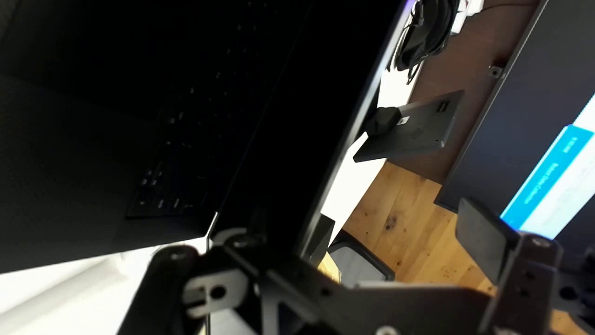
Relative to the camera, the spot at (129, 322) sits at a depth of 3.2 in.
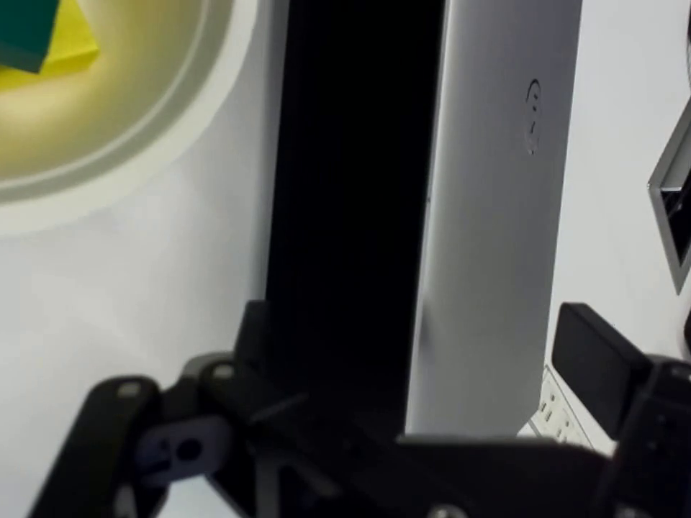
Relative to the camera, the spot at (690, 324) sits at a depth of 25.3 in.
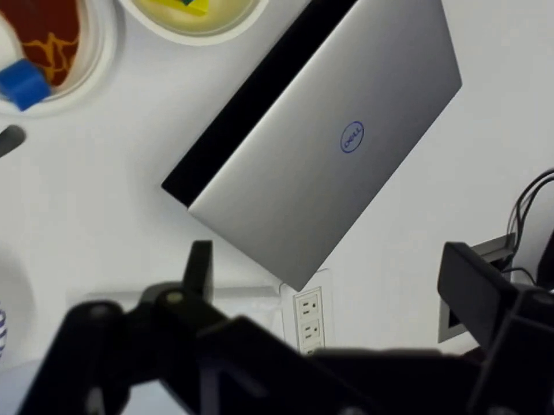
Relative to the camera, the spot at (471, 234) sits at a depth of 28.1 in.
